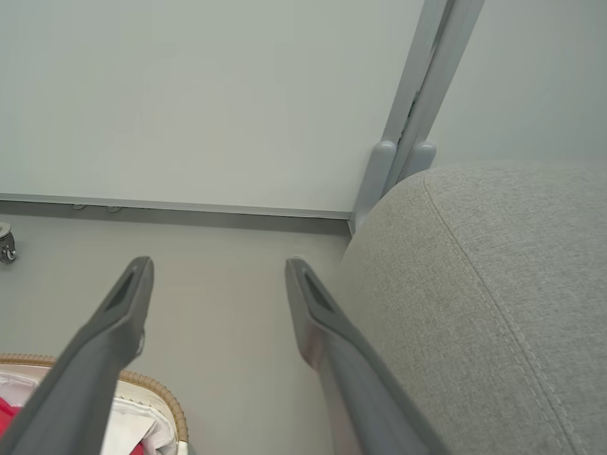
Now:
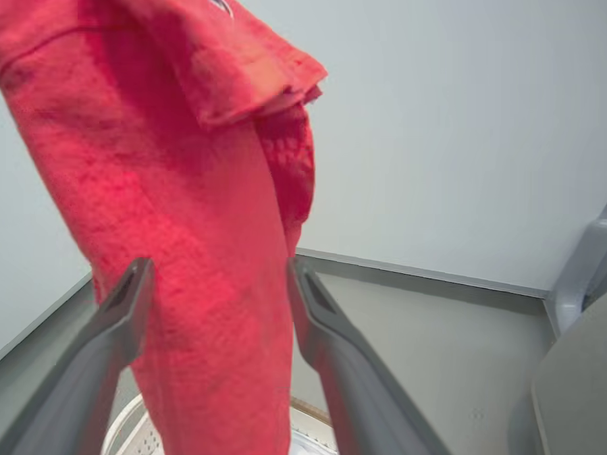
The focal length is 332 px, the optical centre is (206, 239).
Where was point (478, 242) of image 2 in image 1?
[289, 173]
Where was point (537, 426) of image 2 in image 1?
hidden
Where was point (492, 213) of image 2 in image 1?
[296, 145]
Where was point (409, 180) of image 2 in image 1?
[221, 116]
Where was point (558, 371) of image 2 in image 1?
[341, 284]
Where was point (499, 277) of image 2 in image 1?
[311, 205]
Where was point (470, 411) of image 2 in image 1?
[290, 330]
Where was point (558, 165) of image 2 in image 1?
[344, 92]
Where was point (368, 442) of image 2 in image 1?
on the gripper
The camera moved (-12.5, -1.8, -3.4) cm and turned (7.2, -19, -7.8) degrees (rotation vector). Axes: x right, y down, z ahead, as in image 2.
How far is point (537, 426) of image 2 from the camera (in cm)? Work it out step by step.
Match in image 1: hidden, so can't triangulate
Estimated depth ≈ 38.0 cm
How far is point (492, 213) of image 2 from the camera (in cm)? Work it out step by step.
Match in image 1: (296, 145)
Lens distortion: too large to triangulate
Estimated depth ≈ 56.1 cm
